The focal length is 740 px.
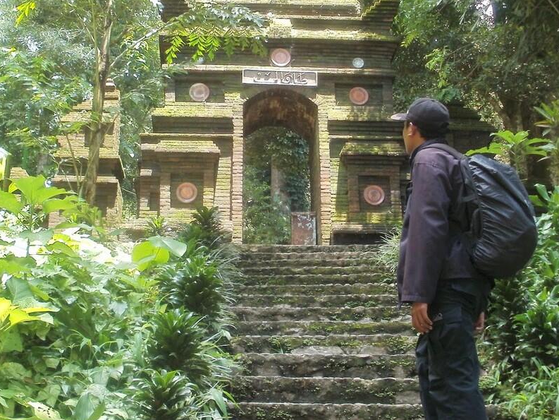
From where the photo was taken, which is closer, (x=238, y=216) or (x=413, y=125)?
(x=413, y=125)

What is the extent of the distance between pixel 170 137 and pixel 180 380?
7.75 metres

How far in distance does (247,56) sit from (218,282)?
677 cm

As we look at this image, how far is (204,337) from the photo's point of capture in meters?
5.03

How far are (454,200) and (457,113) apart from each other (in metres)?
8.62

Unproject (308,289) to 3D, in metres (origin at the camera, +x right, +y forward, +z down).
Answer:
(0.26, 6.87, 0.73)

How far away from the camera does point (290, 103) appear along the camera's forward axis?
12.2 meters

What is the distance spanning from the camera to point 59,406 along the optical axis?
11.7ft

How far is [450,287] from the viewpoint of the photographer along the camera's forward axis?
3230 millimetres

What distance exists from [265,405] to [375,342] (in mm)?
1299

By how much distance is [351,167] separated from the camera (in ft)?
36.3

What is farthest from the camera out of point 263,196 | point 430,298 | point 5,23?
point 263,196

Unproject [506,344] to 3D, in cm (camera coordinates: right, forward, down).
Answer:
(145, 492, 86)

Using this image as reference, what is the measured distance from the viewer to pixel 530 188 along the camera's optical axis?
11067mm

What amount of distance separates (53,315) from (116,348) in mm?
478

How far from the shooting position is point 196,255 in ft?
18.7

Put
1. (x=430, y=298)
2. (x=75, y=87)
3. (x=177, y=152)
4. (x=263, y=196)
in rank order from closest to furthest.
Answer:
(x=430, y=298) → (x=75, y=87) → (x=177, y=152) → (x=263, y=196)

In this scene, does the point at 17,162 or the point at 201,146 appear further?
the point at 17,162

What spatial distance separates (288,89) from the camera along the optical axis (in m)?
11.6

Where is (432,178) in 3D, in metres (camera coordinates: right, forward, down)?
(0.66, 3.28, -0.14)

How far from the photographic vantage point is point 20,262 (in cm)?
333

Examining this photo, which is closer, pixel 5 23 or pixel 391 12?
pixel 391 12

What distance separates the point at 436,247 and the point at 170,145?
7.95m
